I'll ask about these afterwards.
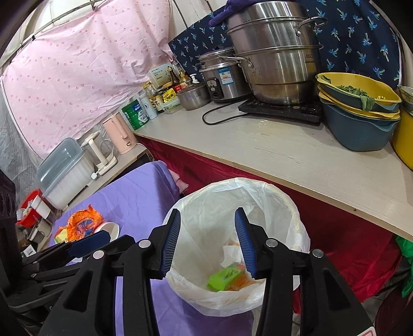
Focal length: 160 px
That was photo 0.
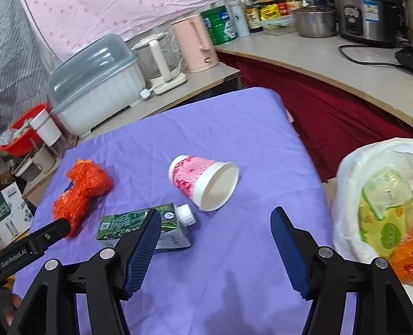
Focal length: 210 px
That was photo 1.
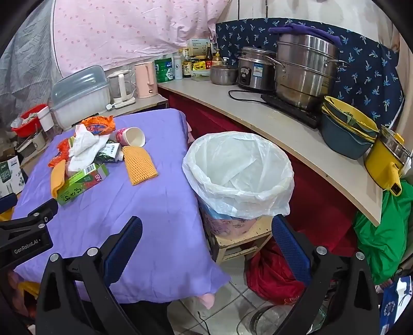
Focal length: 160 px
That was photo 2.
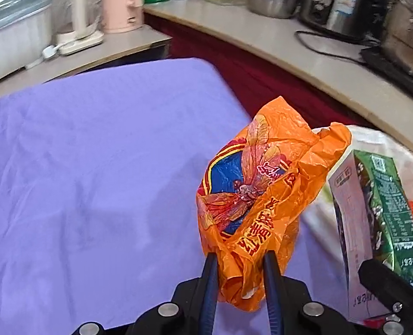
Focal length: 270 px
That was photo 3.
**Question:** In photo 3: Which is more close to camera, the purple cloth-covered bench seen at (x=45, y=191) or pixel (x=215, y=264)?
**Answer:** Pixel (x=215, y=264)

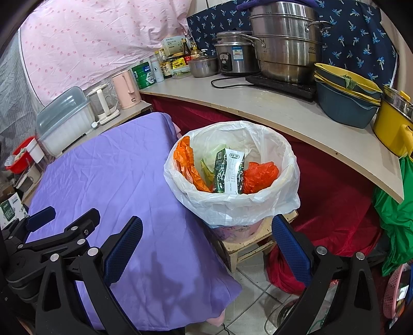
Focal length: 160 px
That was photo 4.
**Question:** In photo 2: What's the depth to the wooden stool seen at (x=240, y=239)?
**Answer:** Approx. 19.2 in

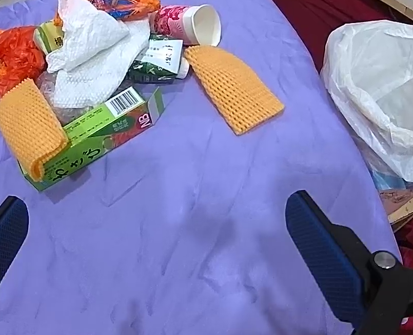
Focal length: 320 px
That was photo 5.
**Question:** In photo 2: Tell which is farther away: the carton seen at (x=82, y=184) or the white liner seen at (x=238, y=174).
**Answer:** The white liner

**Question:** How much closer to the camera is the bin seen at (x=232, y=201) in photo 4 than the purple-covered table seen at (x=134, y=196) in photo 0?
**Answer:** 9.8 in

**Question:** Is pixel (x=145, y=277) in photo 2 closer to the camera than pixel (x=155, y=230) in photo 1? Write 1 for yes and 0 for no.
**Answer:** 0

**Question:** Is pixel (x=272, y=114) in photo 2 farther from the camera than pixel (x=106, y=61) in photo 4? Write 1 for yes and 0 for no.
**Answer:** 0

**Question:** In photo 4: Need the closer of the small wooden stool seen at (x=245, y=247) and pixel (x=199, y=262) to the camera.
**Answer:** Pixel (x=199, y=262)

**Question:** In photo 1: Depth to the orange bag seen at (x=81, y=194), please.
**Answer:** Approx. 13.5 in

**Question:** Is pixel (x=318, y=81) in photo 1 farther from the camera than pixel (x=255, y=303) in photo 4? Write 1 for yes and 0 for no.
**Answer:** 0

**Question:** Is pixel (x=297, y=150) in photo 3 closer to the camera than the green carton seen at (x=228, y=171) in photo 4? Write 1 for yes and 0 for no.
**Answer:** 1

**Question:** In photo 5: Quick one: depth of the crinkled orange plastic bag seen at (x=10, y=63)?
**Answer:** Approx. 13.9 in

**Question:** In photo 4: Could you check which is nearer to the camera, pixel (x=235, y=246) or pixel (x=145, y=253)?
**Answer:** Pixel (x=145, y=253)

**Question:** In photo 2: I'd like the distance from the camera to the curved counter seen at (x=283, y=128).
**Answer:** Approx. 18.7 in

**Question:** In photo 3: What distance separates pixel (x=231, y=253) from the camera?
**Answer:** Approx. 4.5 in

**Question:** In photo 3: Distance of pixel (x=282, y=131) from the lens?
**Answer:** Approx. 6.6 in

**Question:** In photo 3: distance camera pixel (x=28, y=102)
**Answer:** Approx. 16.8 in

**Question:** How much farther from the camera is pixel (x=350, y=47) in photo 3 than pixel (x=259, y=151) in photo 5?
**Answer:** 13.0 in

